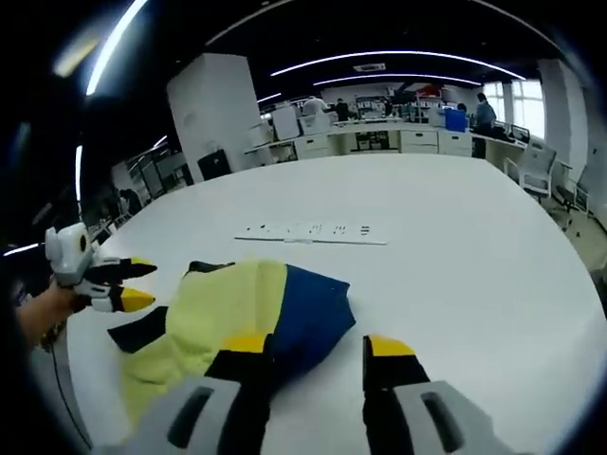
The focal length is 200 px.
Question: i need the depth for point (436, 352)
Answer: Roughly 0.138 metres

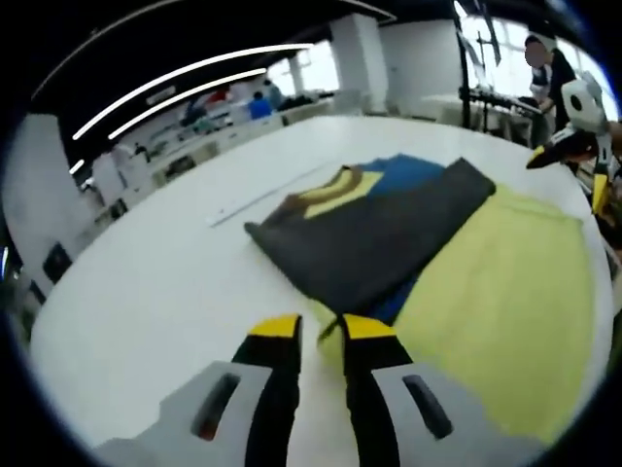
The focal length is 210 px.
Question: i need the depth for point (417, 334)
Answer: Roughly 0.119 metres

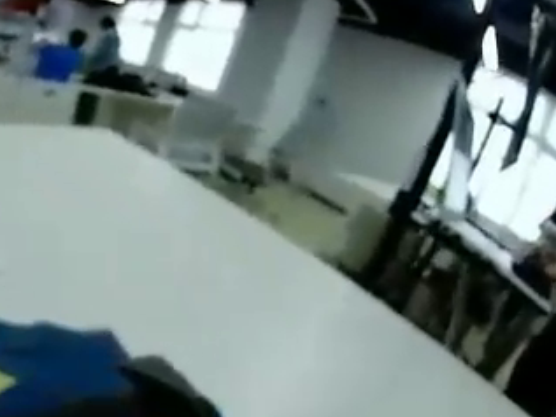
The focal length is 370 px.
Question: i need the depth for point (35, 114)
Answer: Roughly 1.789 metres

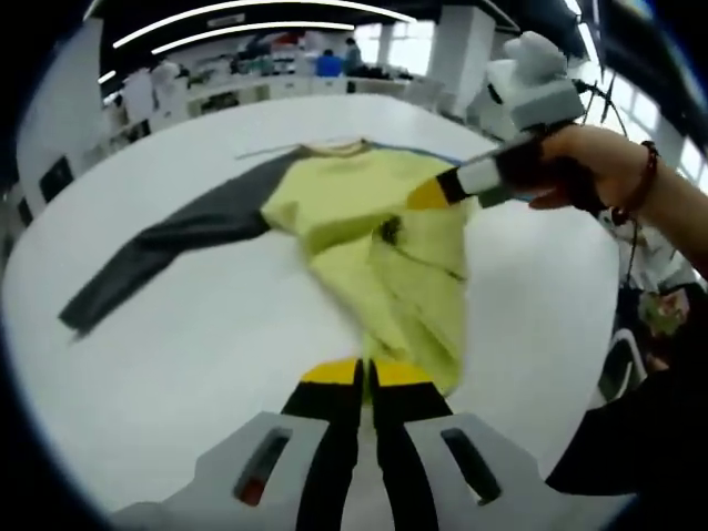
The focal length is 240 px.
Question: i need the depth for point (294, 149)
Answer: Roughly 0.376 metres

